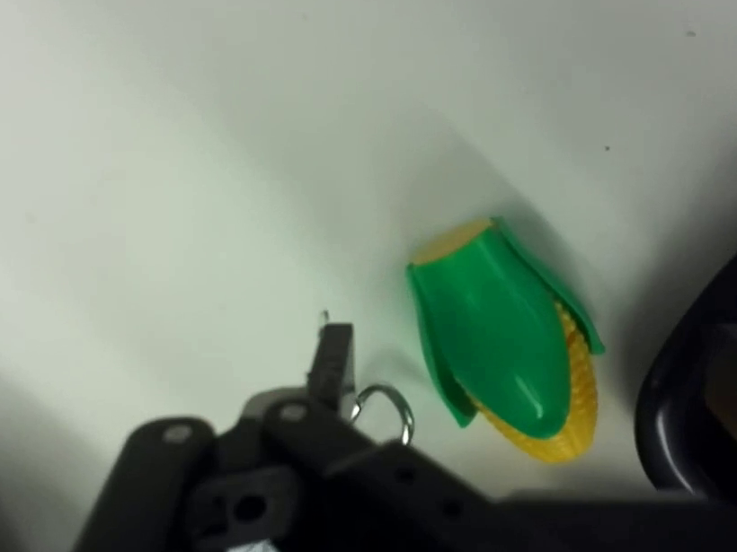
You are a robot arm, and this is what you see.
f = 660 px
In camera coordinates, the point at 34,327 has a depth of 8.2 inches.
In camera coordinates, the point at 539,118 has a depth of 8.0 inches.
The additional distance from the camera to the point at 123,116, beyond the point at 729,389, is 2.1 inches.
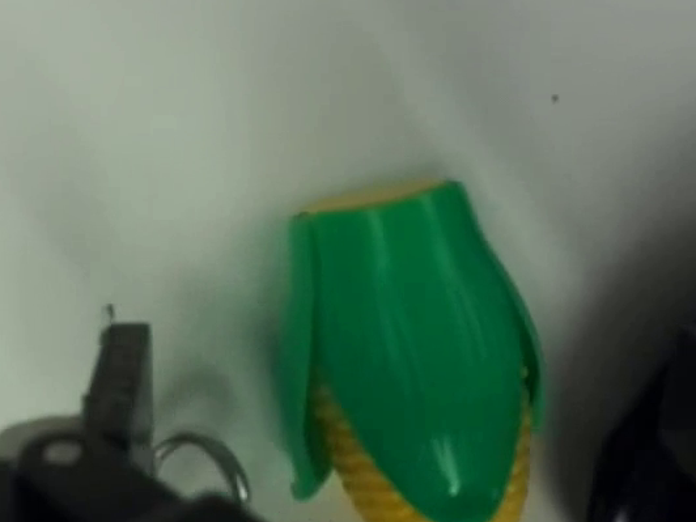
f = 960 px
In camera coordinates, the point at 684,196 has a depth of 8.7 inches.
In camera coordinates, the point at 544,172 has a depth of 8.3 inches.
